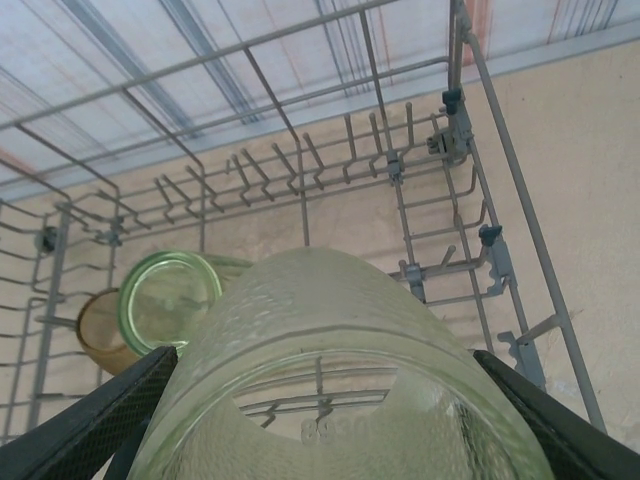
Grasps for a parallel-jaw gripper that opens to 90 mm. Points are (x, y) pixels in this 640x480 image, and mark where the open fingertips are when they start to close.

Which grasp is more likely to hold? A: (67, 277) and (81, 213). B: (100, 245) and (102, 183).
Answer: B

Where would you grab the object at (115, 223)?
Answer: [[120, 256], [132, 190]]

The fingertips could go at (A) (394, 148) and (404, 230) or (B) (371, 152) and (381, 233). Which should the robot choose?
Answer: A

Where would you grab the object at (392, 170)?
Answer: [[396, 229], [402, 148]]

